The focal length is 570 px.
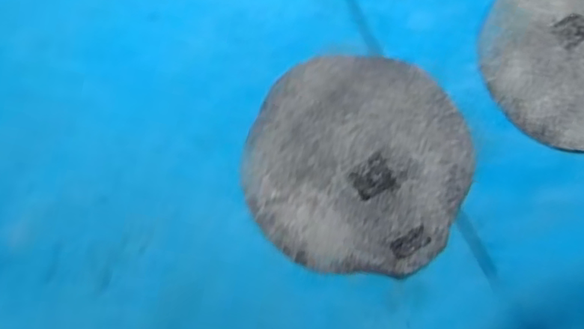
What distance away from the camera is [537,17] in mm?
401

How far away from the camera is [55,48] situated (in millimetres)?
407

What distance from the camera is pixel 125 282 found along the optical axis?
0.366 metres

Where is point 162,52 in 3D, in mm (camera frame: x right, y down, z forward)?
(-89, -76, 403)

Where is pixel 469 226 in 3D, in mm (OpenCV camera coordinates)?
(115, 40, 364)

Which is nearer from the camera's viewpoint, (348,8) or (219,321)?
(219,321)

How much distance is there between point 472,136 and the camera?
1.245ft

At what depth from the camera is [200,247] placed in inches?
14.51

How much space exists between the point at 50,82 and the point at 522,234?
1.086ft

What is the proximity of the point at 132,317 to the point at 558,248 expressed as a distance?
274mm

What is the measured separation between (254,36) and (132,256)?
0.171m

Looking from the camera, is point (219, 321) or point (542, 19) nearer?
point (219, 321)

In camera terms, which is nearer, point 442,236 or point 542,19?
point 442,236

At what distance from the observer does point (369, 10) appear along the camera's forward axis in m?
0.405

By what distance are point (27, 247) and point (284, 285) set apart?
167 millimetres

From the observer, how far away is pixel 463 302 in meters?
0.347

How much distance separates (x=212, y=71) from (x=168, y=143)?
0.058m

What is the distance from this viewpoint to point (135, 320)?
1.181ft

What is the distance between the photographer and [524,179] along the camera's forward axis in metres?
0.371

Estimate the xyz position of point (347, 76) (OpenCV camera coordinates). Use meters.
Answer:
(0.039, -0.060, 0.393)

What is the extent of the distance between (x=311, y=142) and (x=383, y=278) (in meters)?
0.100
